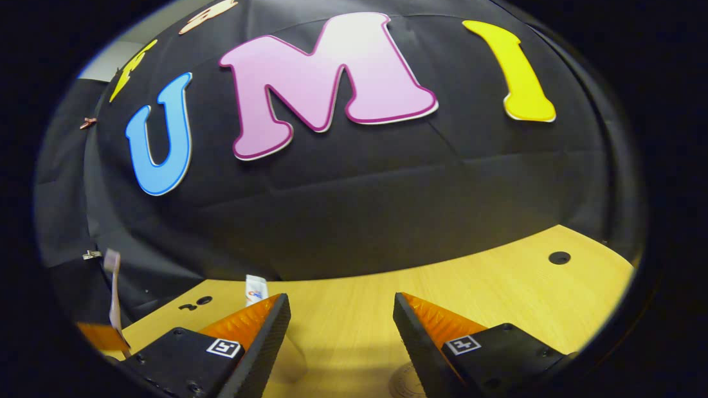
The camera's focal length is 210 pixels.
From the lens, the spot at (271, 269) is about 0.461 meters away.
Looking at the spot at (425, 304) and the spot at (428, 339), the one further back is the spot at (425, 304).
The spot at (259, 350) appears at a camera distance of 0.064 meters.
